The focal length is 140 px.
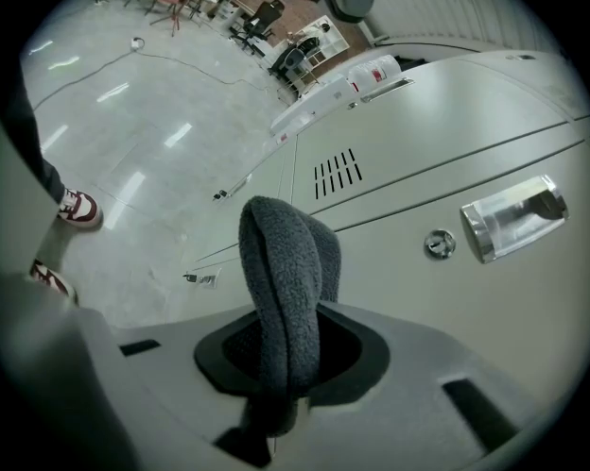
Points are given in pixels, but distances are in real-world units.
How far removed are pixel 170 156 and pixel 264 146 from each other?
0.757 metres

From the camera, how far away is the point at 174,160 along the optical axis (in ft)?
1.582

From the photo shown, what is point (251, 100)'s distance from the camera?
109.4cm

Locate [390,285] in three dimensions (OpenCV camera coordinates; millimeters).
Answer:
(67, 36, 87)

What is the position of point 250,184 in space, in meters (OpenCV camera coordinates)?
(-0.119, -0.135, 0.354)

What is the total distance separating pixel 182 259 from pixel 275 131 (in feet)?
4.397

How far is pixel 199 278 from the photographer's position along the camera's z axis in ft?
1.111

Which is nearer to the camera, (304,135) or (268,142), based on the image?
(304,135)

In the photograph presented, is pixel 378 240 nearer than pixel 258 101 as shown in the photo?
Yes

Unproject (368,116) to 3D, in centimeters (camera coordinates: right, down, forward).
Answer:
(11.4, -18.3, 16.6)

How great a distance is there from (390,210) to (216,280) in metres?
0.313

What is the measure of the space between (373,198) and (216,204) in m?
0.595

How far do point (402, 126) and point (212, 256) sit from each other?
0.441 m

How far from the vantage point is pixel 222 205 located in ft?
1.507

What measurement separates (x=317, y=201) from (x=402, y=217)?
95 mm

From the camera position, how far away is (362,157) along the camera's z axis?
0.479 ft

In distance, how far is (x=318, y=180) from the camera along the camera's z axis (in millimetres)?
180

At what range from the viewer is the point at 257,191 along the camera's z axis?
0.298 meters

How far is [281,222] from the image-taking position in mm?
88

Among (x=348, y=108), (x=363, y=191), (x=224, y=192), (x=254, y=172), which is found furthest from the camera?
(x=224, y=192)

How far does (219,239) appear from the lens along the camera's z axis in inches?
13.39

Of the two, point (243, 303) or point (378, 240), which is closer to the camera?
point (378, 240)

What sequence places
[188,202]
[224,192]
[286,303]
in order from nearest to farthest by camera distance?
[286,303] < [224,192] < [188,202]
